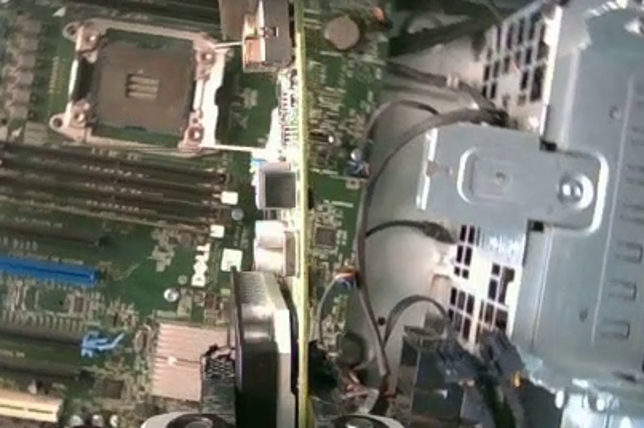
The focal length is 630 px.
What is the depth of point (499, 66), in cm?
37.0
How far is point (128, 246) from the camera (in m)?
0.379
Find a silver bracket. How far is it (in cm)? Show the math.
Pixel: (489, 178)
Opposite edges: (422, 168), (596, 194)
Span in the image = √((596 − 422)² + (194 − 168)²) = 176 px
Physical span ≈ 8.7 cm
Distance = focal length × physical span / span in the image = 630 × 8.7 / 176 = 31.1 cm
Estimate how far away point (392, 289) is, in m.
0.397
